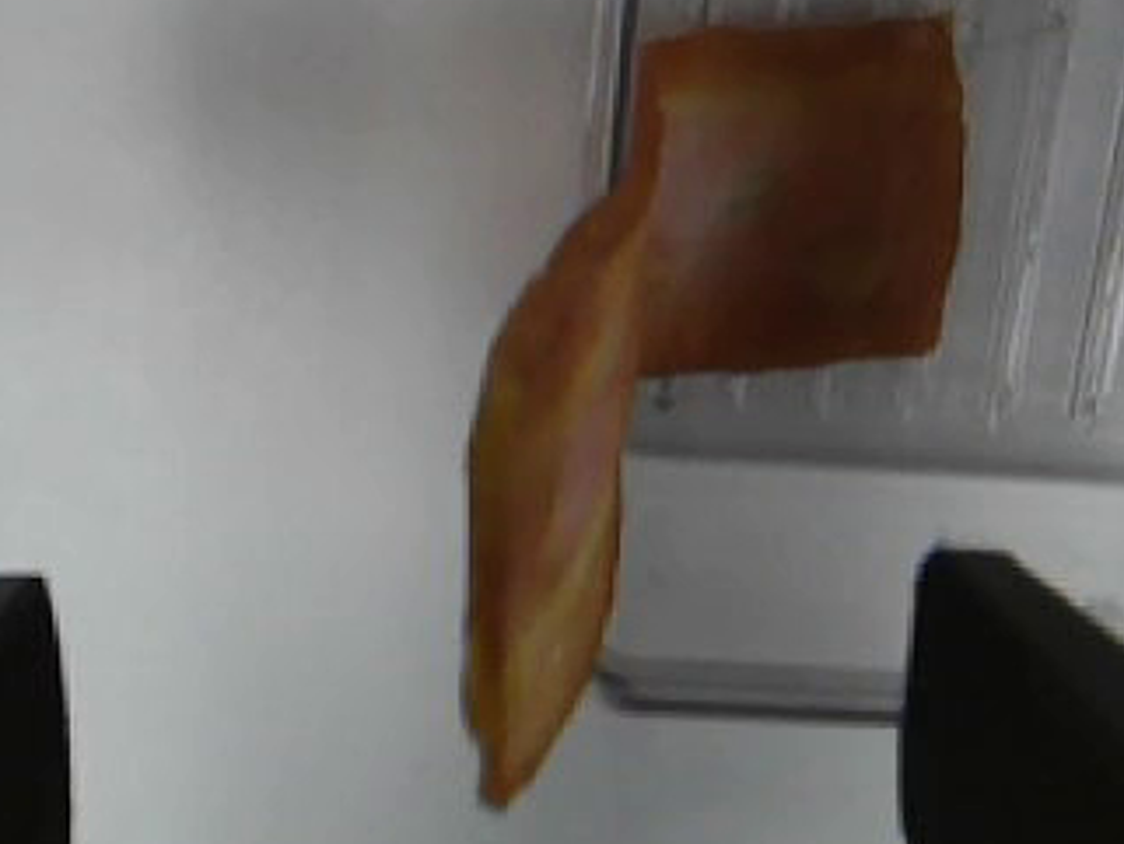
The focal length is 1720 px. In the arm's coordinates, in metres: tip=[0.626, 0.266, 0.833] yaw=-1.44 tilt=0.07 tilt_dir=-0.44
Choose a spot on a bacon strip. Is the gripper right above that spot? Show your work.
Bacon strip: pixel (779, 222)
Spot straight below the gripper: (462, 591)
Error right in the image ≈ 0.043 m
Error up in the image ≈ 0.005 m
Image right, in the arm's axes = (cos(yaw), sin(yaw)) = (cos(-1.44), sin(-1.44)) = (0.130, -0.991)
Image up, in the arm's axes = (-sin(yaw), cos(yaw)) = (0.991, 0.130)
Move = error right × image right + error up × image up = 0.043 × (0.130, -0.991) + 0.005 × (0.991, 0.130) = (0.011, -0.042) m
Goal = tip + move = (0.626, 0.266) + (0.011, -0.042) = (0.637, 0.224) m
Distance to move = √(0.011² + (-0.042)²) = 0.043 m
Lined up (within 0.02 m)? 0.043 ≥ 0.02, so no
